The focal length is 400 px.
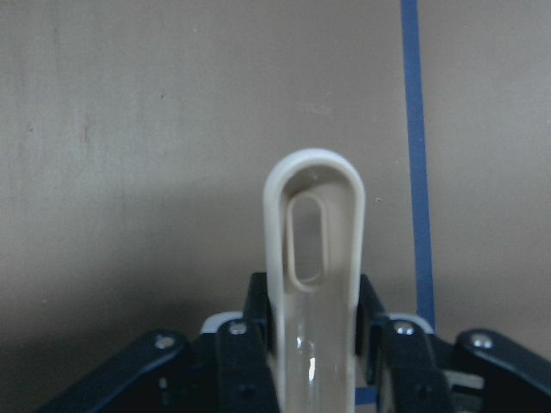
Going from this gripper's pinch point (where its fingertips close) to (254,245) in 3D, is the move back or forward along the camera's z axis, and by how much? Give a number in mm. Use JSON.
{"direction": "forward", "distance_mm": 51}

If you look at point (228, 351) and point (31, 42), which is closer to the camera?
point (228, 351)

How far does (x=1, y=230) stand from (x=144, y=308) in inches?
3.15

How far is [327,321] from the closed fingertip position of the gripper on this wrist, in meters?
0.010

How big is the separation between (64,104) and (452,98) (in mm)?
204

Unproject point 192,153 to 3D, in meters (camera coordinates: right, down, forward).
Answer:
(-0.046, -0.026, 0.208)

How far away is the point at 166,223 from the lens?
0.676 feet

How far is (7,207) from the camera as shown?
0.199 m

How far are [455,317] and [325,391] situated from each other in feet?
0.327

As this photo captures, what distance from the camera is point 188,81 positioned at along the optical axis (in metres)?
0.208

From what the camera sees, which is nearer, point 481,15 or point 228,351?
point 228,351

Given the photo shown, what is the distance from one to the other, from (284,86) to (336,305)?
12.0 cm

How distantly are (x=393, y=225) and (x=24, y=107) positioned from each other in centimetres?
19.9

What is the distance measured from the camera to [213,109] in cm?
20.9

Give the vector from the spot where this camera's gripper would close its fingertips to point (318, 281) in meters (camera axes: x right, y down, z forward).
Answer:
(0.003, -0.008, 0.001)

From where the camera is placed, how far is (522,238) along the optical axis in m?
0.224

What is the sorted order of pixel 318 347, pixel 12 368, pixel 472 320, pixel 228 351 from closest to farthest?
pixel 228 351
pixel 318 347
pixel 12 368
pixel 472 320

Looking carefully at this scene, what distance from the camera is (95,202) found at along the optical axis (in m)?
0.203

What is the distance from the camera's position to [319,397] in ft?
0.527

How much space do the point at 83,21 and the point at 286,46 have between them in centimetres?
10.4

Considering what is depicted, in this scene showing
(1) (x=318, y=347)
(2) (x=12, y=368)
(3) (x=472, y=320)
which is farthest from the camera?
(3) (x=472, y=320)

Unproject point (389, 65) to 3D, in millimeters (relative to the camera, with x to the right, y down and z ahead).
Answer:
(58, -75, 218)

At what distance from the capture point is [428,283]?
219 millimetres

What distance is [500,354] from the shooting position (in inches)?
3.81

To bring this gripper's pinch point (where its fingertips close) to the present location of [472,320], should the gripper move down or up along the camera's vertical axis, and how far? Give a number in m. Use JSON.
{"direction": "down", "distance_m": 0.025}

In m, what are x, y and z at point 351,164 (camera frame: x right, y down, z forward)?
(0.037, -0.021, 0.215)

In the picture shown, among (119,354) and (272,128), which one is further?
(272,128)
